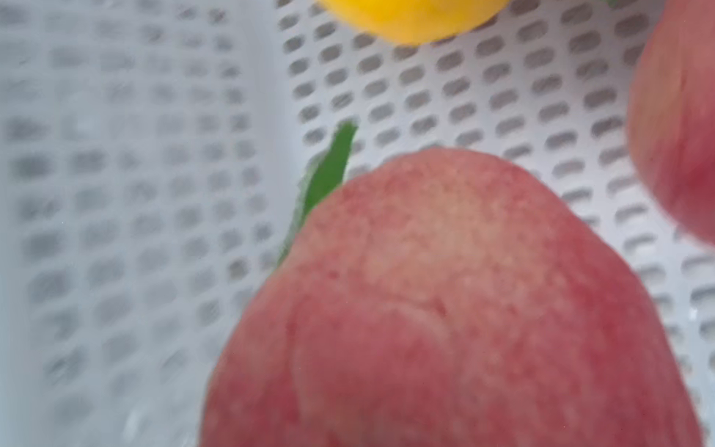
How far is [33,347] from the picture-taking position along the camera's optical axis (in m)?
0.17

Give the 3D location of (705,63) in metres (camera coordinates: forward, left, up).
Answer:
(0.100, -0.081, 0.034)

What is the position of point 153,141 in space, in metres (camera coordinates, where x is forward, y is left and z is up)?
(0.198, 0.075, 0.031)

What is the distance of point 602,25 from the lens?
15.6cm

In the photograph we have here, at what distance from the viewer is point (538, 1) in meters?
0.17

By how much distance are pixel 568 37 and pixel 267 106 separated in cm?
13.0

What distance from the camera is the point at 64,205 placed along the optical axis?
6.80 inches

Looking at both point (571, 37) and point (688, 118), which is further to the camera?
point (571, 37)

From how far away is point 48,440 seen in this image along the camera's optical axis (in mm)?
169

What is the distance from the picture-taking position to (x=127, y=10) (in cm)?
19.2

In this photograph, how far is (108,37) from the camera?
0.19 m

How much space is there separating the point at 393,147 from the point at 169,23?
0.10m

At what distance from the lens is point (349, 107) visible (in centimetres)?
20.3

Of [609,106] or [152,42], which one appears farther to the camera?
[152,42]

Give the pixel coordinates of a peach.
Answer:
[447, 378]

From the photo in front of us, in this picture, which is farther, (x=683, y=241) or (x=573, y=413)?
(x=683, y=241)

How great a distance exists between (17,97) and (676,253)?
22.1cm

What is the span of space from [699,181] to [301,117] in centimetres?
15.4
